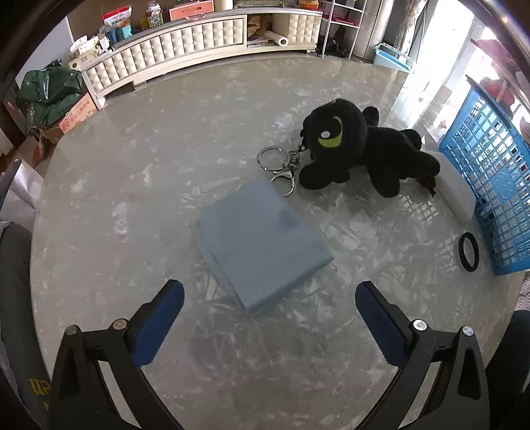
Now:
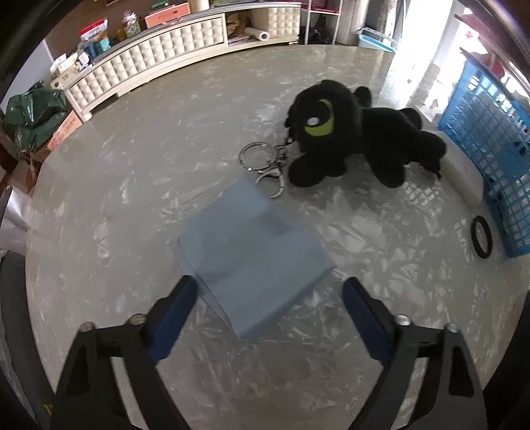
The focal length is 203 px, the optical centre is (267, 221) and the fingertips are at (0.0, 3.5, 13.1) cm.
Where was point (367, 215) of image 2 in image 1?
[364, 220]
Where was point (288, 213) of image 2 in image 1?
[296, 210]
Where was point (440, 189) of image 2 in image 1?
[432, 204]
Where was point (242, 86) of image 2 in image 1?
[262, 93]
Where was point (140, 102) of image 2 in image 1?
[162, 95]
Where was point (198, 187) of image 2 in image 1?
[219, 180]
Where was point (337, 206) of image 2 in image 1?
[338, 209]
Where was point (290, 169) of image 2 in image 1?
[301, 173]
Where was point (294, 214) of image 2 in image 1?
[301, 211]
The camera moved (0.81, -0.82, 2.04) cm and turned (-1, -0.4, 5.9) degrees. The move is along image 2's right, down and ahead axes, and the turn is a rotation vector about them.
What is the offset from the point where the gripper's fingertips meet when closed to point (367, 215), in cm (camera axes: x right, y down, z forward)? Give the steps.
Match in image 1: (364, 220)
Lens distortion: small
Corrected for the turn = (364, 220) rotated by (1, 0.4, -5.9) degrees = (365, 206)
Disparity in y = 206 - 215 = -9 px, too small to triangulate
Estimated depth ≈ 13.6 cm
Right of the camera ≈ 7.4 cm
Down from the camera ≈ -0.4 cm
From the fingertips = (right, down, depth) - fingertips = (7.4, -0.4, 13.6) - (0.0, 3.5, 13.1) = (7.4, -3.9, 0.5) cm
Between the fingers? no
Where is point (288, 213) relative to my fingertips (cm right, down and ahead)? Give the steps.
Match in image 1: (296, 210)
Lens distortion: small
Corrected for the turn = (296, 210) rotated by (1, 0.4, -5.9) degrees = (296, 203)
Disparity in y = 203 - 213 = -10 px
Pixels from centre = 203 - 221 = -18 px
Depth = (focal length × move down - pixels from centre × move ahead) / disparity = (203 × (-0.82) - (-18) × 2.04) / (-10) = (-166.46 - (-36.72)) / (-10) = -129.74 / (-10) = 13.0 cm
Right of the camera = (x - centre x) × depth / focal length = (288 - 267) × 13.0 / 203 = 1.3 cm
Down from the camera = (y - centre y) × depth / focal length = (213 - 221) × 13.0 / 203 = -0.5 cm
From the fingertips = (right, down, depth) - fingertips = (1.3, -0.5, 13.0) - (0.0, 3.5, 13.1) = (1.3, -4.0, -0.1) cm
Between the fingers? no
